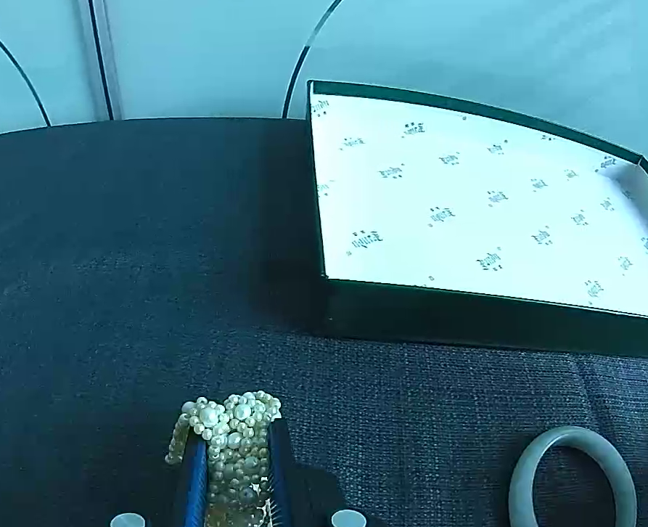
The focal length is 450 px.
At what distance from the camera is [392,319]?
181 mm

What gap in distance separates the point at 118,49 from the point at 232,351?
0.29m

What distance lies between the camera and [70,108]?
1.134 ft

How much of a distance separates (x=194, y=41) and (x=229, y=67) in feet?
0.12

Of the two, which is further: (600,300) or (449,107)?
(449,107)

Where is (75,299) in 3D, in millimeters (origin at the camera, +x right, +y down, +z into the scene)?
(-118, 15, 188)

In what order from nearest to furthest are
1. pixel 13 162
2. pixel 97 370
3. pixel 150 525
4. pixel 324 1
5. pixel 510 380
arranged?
1. pixel 150 525
2. pixel 97 370
3. pixel 510 380
4. pixel 13 162
5. pixel 324 1

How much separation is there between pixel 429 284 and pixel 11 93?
15.44 inches

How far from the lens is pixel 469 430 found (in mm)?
167

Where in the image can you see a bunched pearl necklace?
(234, 459)

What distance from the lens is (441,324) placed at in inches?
7.25

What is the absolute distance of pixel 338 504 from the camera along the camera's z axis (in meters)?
0.08

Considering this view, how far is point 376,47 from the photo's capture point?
0.34m

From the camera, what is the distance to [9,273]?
195mm

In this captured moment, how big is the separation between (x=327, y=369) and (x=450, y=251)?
4.18 inches

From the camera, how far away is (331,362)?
0.18 m

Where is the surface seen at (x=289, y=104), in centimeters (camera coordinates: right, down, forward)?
(-2.5, -13.9, 37.1)
